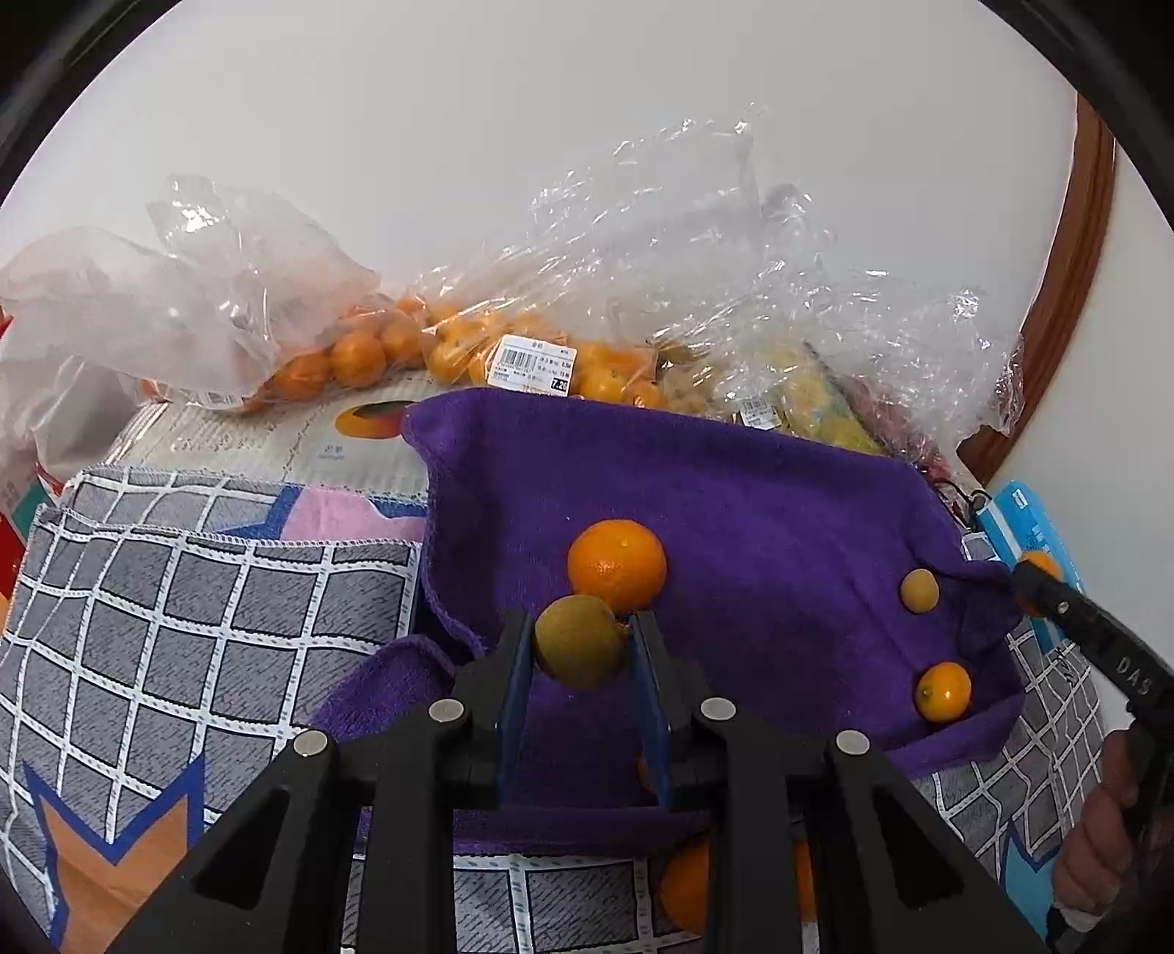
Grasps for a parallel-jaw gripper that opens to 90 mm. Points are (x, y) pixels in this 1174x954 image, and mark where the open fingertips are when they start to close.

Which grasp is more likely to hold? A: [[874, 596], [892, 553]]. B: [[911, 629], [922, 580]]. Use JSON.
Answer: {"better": "B", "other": "misses"}

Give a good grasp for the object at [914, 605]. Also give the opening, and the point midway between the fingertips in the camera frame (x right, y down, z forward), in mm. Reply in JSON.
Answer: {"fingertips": [[876, 568], [947, 628]], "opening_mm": 69, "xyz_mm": [211, 56, 224]}

